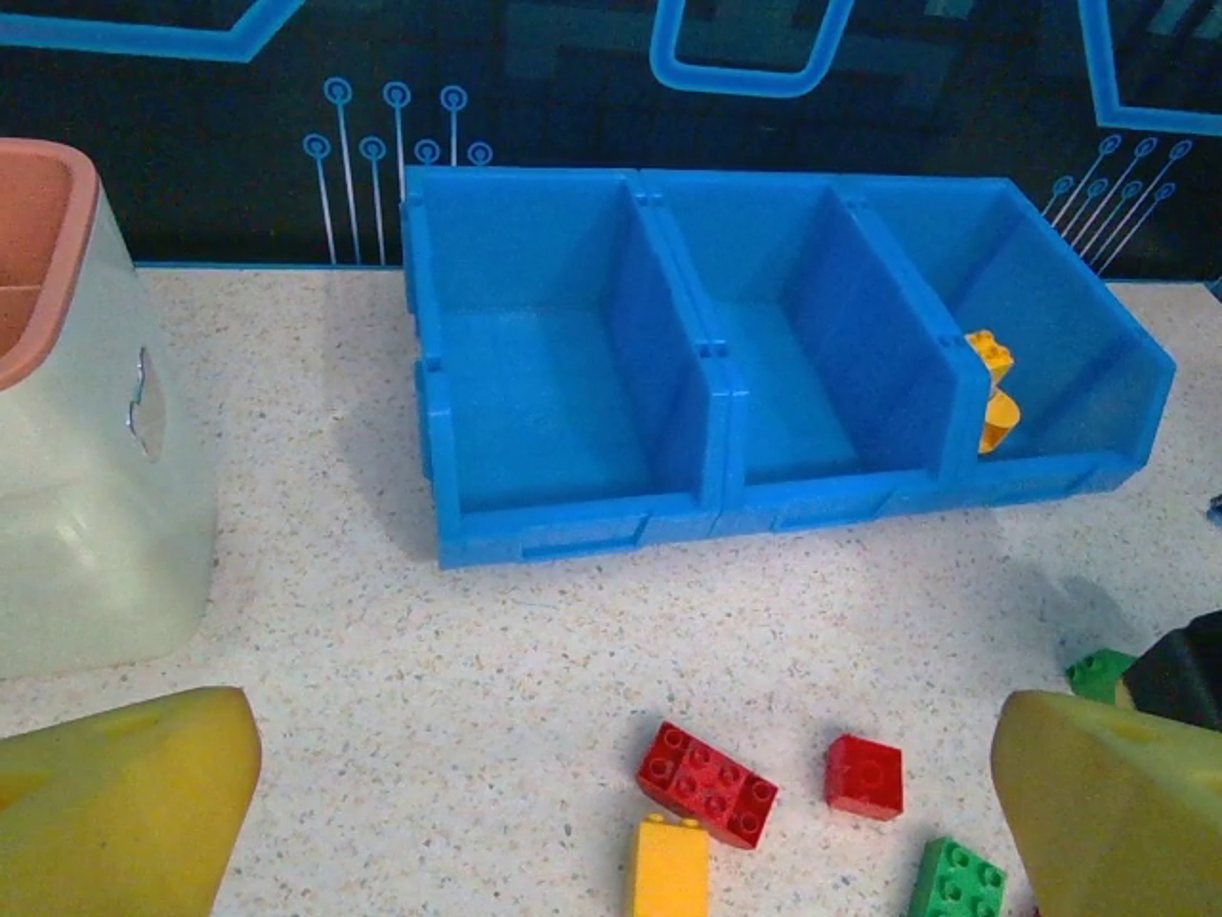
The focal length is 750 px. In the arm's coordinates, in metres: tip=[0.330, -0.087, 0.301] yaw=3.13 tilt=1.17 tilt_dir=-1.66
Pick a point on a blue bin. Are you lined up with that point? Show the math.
Blue bin: pixel (573, 520)
Going straight down, the gripper lands: below the image
Error right in the image: about 0.017 m
Error up in the image: about 0.183 m
Image right, in the arm's axes = (cos(yaw), sin(yaw)) = (cos(3.13), sin(3.13)) = (-1.000, 0.012)
Image up, in the arm's axes = (-sin(yaw), cos(yaw)) = (-0.012, -1.000)
Move = error right * image right + error up * image up = 0.017 * (-1.000, 0.012) + 0.183 * (-0.012, -1.000) = (-0.019, -0.183) m
Target = tip + move = (0.330, -0.087) + (-0.019, -0.183) = (0.311, -0.270) m
Length of the move = sqrt((-0.019)^2 + (-0.183)^2) = 0.184 m
Lined up (within 0.02 m)? 0.184 >= 0.02, so no
